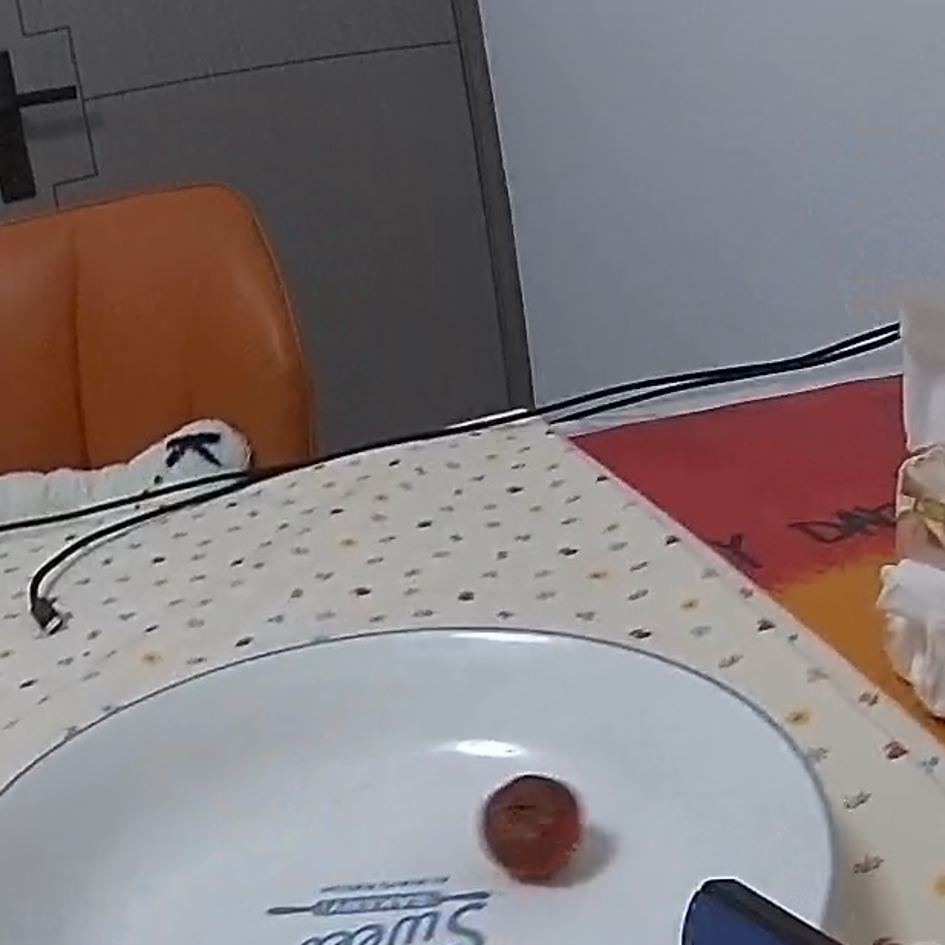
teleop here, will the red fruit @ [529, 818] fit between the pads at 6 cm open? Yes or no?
yes
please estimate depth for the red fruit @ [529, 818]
The camera sees the red fruit @ [529, 818] at a depth of 27.2 cm.
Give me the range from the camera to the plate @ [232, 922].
The plate @ [232, 922] has a depth from the camera of 28.6 cm.
